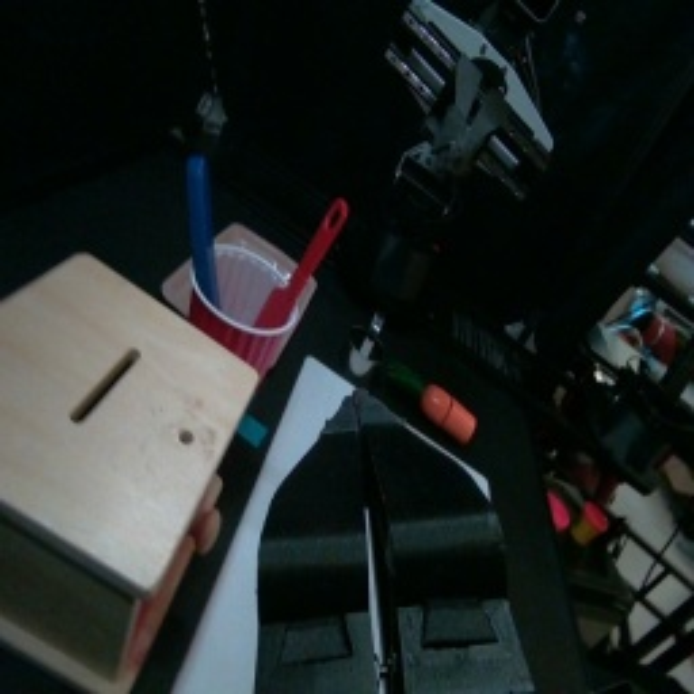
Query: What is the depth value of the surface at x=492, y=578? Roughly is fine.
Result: Relative to the camera, the surface at x=492, y=578 sits at a depth of 7 centimeters.
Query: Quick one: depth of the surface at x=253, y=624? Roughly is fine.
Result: From the lens, the surface at x=253, y=624 is about 7 centimeters away.
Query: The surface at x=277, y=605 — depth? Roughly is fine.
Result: In this image, the depth of the surface at x=277, y=605 is roughly 7 centimeters.
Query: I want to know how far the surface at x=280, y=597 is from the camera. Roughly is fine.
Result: From the lens, the surface at x=280, y=597 is about 7 centimeters away.
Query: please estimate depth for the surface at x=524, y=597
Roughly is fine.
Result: The depth of the surface at x=524, y=597 is 7 centimeters.
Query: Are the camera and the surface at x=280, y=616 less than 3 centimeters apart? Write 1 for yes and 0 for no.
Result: 0
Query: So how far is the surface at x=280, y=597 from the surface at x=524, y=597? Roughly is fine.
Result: The vector from the surface at x=280, y=597 to the surface at x=524, y=597 has a length of 4 centimeters.
